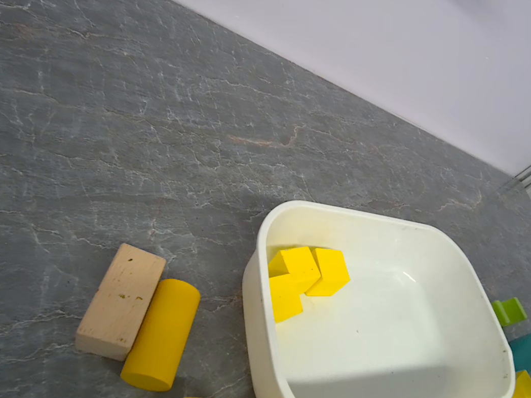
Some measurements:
[request] If someone accidentally deleted half the image and the part of the smooth white plastic tub at column 396, row 348 vanished, which half went, left or right?
A) right
B) left
[reply] A
[request] Which side of the frame, left or right, holds the yellow cylinder at column 153, row 357?
A) right
B) left
[reply] B
